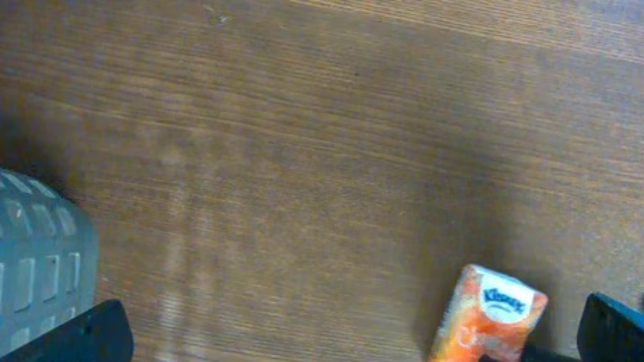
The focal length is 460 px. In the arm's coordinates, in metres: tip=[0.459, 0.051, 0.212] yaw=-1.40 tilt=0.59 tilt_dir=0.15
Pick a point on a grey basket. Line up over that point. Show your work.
Grey basket: at (3, 246)
Spot straight below the gripper: (351, 256)
Offset right in the image ~ -0.160 m
Offset up in the image ~ 0.009 m
Image right, in the arm's axes = (cos(yaw), sin(yaw)) = (cos(-1.40), sin(-1.40)) = (0.170, -0.985)
Image up, in the arm's axes = (-sin(yaw), cos(yaw)) = (0.985, 0.170)
Move = offset right * image right + offset up * image up = -0.160 * (0.170, -0.985) + 0.009 * (0.985, 0.170) = (-0.018, 0.159) m
Target = tip + move = (0.459, 0.051) + (-0.018, 0.159) = (0.441, 0.210) m
Length of the move = sqrt((-0.018)**2 + 0.159**2) = 0.160 m
Already lined up (within 0.02 m)? 0.160 >= 0.02, so no
